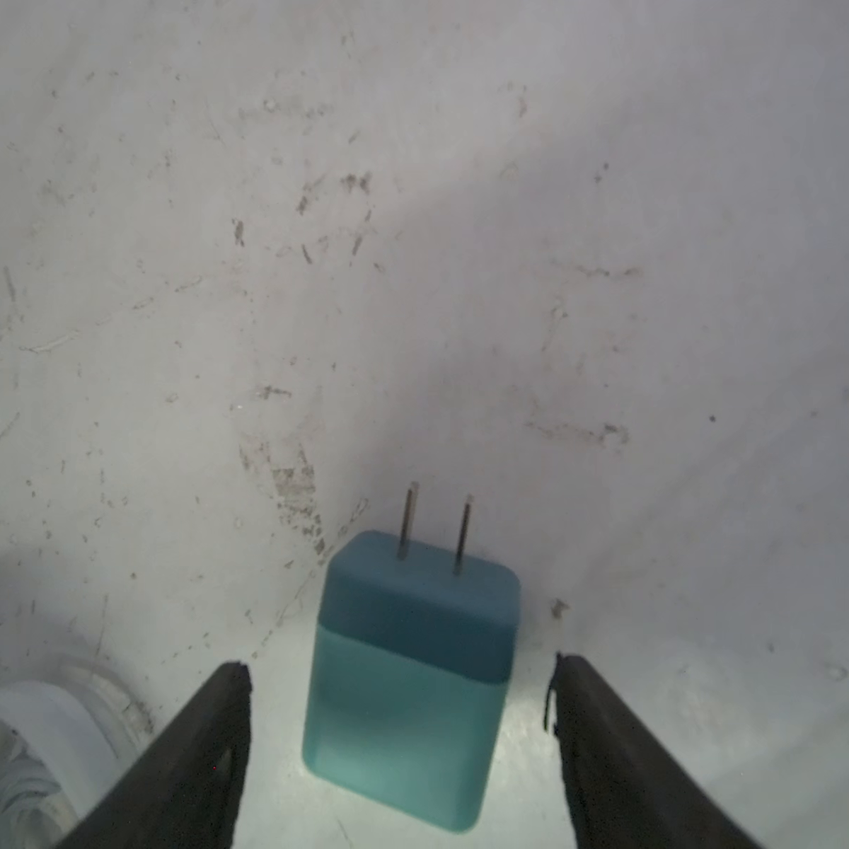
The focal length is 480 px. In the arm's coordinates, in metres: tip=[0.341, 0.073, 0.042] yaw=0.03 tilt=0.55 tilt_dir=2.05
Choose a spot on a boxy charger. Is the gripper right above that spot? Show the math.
Boxy charger: at (411, 690)
Spot straight below the gripper: (401, 681)
Gap right in the picture ≈ 0.002 m
Gap up in the picture ≈ -0.001 m
Picture right, in the arm's axes = (cos(yaw), sin(yaw)) = (cos(0.03), sin(0.03)) = (1.000, 0.030)
Picture up, in the arm's axes = (-sin(yaw), cos(yaw)) = (-0.030, 1.000)
Move = gap right × picture right + gap up × picture up = 0.002 × (1.000, 0.030) + (-0.001) × (-0.030, 1.000) = (0.002, -0.001) m
Target = tip + move = (0.341, 0.073) + (0.002, -0.001) = (0.343, 0.072) m
Length of the move = √(0.002² + (-0.001)²) = 0.002 m
Lined up (within 0.02 m)? 0.002 < 0.02, so yes
